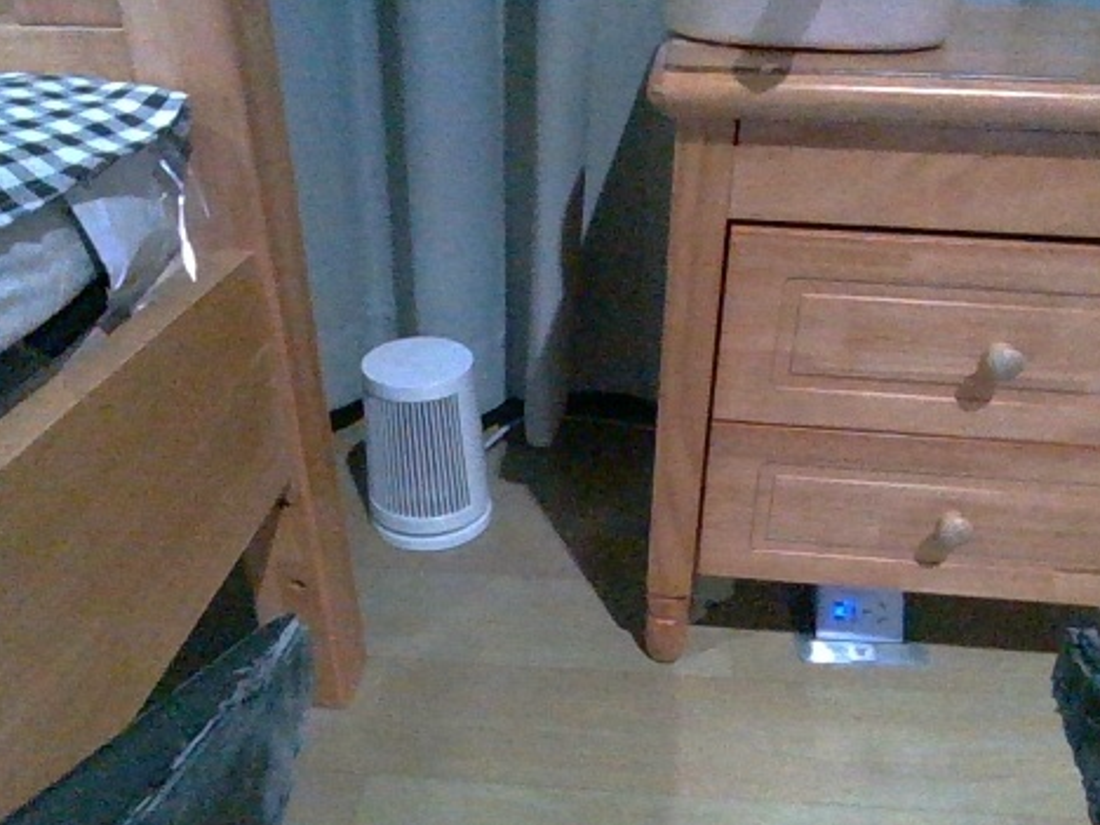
How far back from the lens is the small white ribbed appliance?
Options: 58.9 cm | 148.1 cm | 93.4 cm
93.4 cm
How long is the small white ribbed appliance from one end to the other?
Options: 11.1 cm | 41.7 cm | 21.6 cm
21.6 cm
is the small white ribbed appliance thinner than 4 cm across
Options: Yes | No
No
